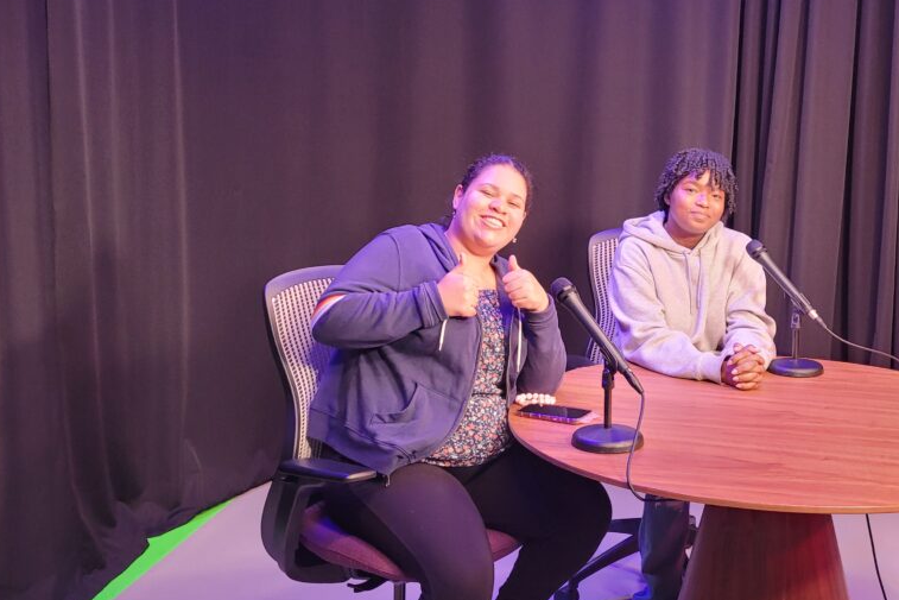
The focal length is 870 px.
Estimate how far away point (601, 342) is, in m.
1.56
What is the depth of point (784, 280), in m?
2.15
